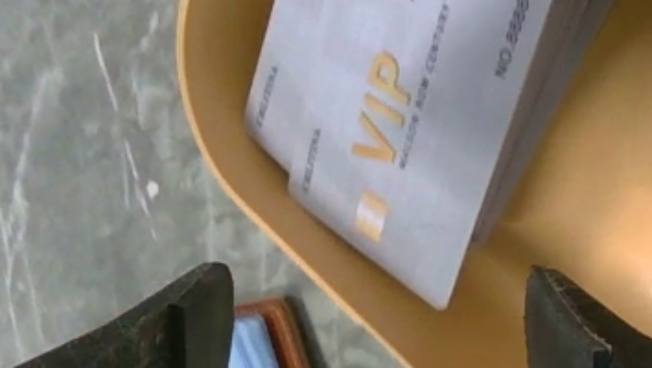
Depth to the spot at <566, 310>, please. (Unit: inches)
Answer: 4.4 in
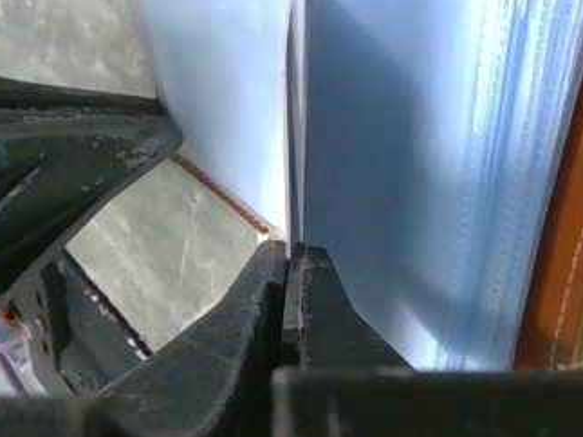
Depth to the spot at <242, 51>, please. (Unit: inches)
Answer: 7.5 in
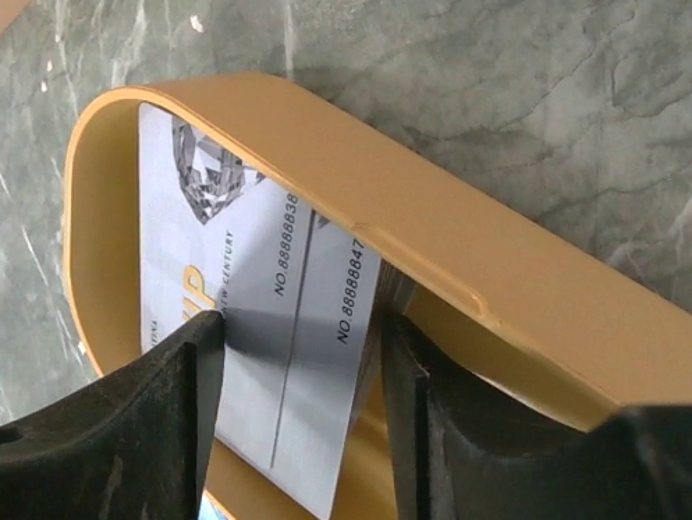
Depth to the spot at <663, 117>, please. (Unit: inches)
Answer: 4.2 in
